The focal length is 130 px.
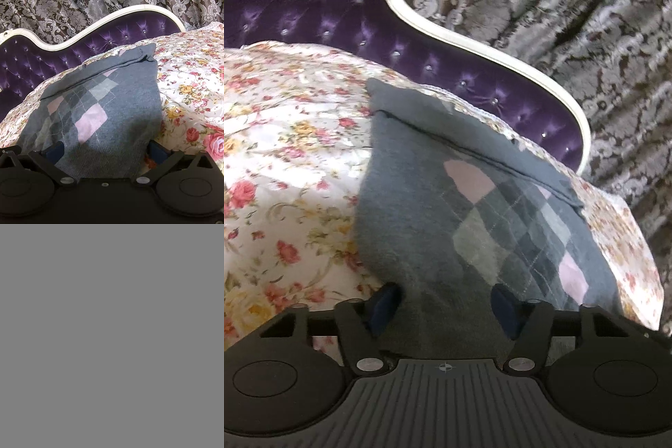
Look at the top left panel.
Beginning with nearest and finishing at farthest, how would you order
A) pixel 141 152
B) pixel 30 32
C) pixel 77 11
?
1. pixel 141 152
2. pixel 77 11
3. pixel 30 32

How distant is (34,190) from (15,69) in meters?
0.90

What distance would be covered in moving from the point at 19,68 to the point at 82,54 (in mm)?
439

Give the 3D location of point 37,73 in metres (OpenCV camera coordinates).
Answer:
(-0.471, -0.246, 0.698)

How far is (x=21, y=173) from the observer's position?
51mm

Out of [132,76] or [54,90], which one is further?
[54,90]

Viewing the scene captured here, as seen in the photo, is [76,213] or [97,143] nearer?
[76,213]

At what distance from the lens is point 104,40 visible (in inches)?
22.49

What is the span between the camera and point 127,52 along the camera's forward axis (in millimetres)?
430

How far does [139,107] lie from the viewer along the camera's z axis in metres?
0.17

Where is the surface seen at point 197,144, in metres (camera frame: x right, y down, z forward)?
(0.083, 0.030, 0.102)

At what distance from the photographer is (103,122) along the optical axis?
7.23 inches

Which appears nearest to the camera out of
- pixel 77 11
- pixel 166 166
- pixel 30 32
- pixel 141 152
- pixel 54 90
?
pixel 166 166

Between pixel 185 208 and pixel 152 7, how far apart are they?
0.72 m

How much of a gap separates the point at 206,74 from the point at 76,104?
270 millimetres

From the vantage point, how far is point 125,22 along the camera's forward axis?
509 millimetres

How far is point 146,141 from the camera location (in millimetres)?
131

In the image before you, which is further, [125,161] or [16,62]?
[16,62]

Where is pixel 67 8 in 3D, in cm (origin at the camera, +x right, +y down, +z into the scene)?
(-22.9, -55.7, 49.3)

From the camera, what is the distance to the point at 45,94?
0.44m

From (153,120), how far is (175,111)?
0.03 meters

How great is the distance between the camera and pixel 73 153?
6.47 inches

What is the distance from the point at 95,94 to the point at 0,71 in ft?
2.68
